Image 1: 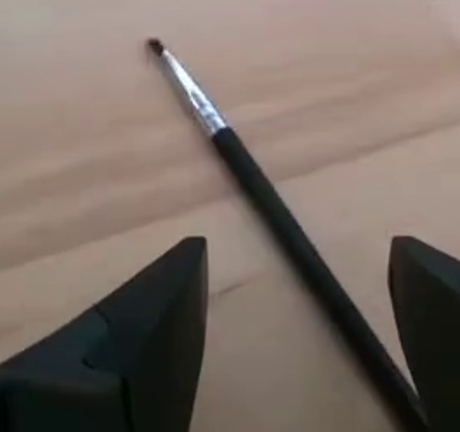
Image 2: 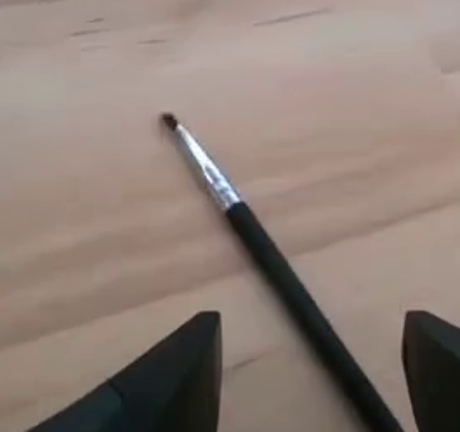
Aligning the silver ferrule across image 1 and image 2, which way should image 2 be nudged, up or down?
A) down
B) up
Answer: B) up
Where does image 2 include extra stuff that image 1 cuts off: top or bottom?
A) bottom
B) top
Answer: B) top
